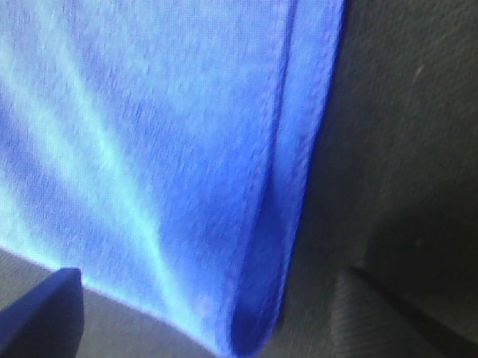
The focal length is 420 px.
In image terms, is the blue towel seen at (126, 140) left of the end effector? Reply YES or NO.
YES
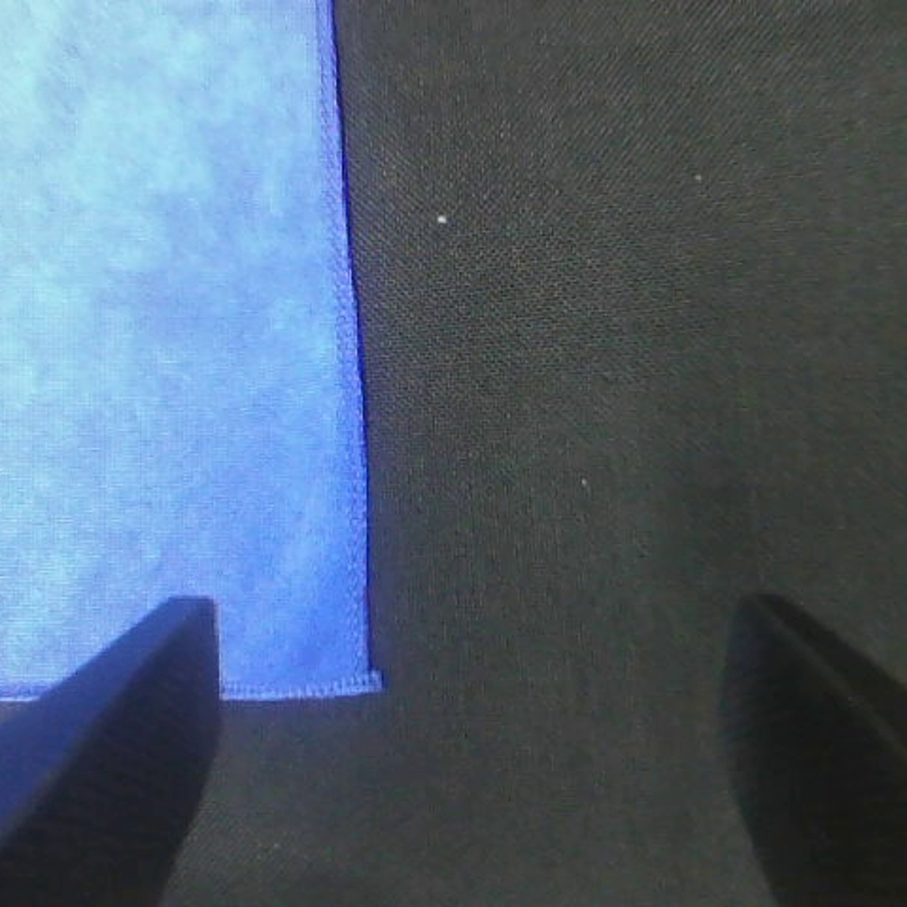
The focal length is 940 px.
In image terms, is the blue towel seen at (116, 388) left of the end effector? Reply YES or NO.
YES
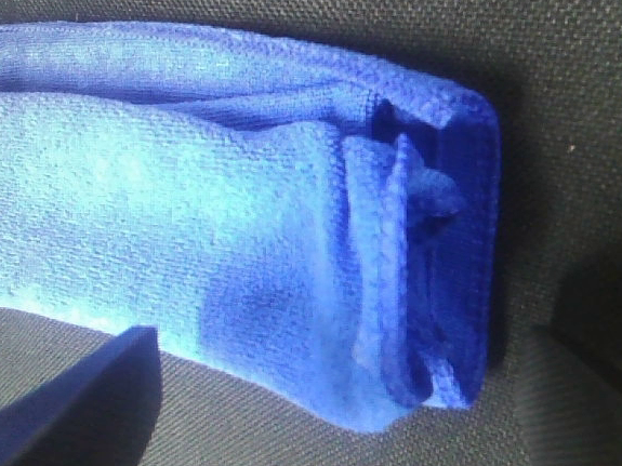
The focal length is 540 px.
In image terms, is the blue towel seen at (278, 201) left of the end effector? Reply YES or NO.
YES
